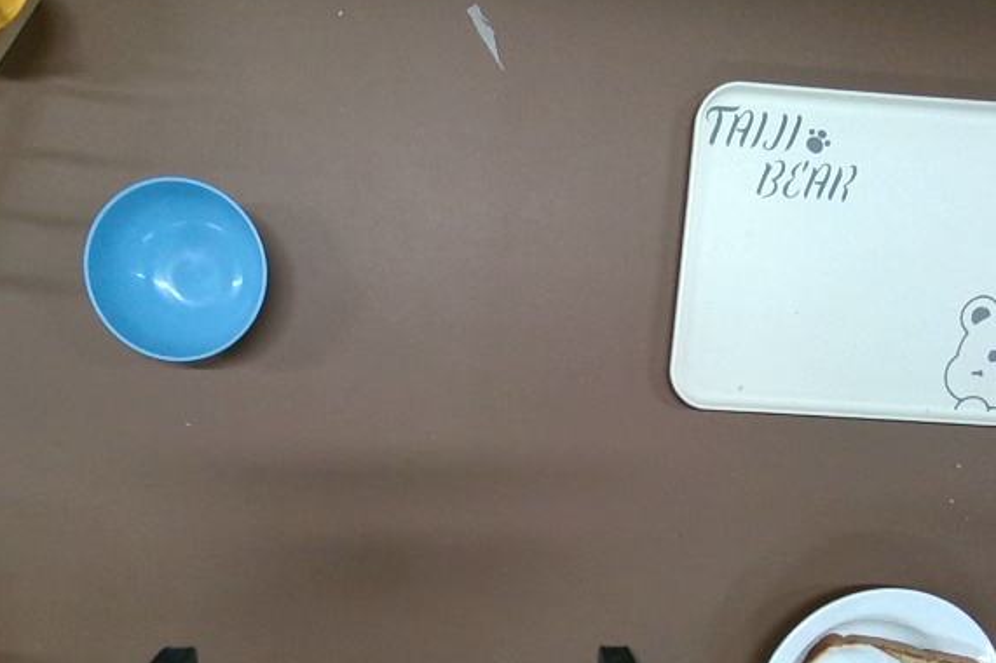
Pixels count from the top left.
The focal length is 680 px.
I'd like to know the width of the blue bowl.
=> 136 mm
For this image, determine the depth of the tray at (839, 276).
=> 566 mm
